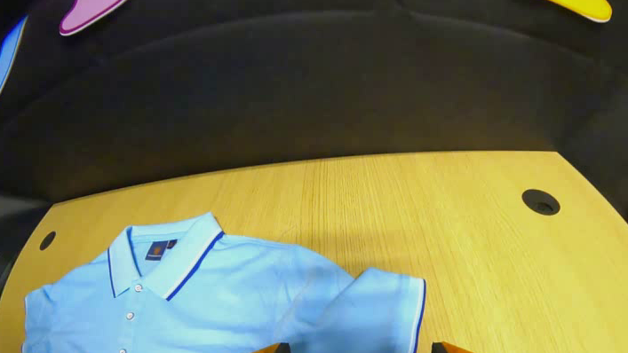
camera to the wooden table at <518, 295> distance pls Approx. 17.5 centimetres.
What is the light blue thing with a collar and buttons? A polo shirt.
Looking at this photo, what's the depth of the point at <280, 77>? Approx. 31.4 centimetres.
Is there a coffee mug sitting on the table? No, there isn't.
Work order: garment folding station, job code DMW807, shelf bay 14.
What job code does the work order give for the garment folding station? The job code is DMW807.
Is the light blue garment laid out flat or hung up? It is laid out flat on the table.
